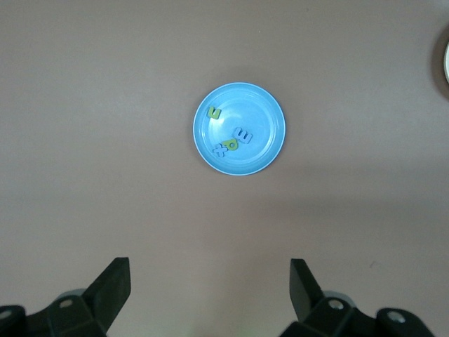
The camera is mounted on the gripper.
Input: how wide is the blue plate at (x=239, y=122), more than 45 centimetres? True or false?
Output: False.
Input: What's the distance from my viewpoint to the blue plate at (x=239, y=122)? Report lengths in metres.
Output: 0.61 metres.
